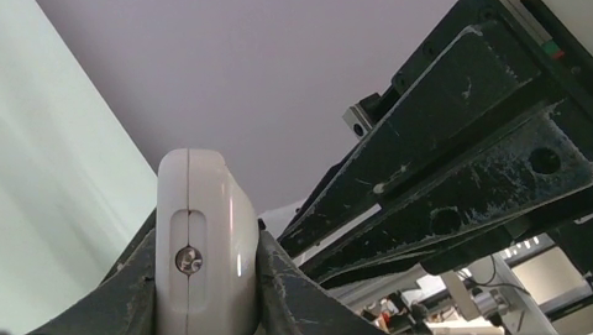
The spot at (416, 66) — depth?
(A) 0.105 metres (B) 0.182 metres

(B) 0.182 metres

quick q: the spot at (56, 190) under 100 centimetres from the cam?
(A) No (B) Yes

(B) Yes

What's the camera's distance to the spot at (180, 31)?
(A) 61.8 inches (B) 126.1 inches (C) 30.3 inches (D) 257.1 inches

(C) 30.3 inches

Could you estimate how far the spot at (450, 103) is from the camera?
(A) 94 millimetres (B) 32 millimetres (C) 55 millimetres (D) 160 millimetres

(D) 160 millimetres

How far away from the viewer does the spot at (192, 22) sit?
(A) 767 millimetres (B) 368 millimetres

(A) 767 millimetres

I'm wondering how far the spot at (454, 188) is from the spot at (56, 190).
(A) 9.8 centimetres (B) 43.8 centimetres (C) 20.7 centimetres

(B) 43.8 centimetres

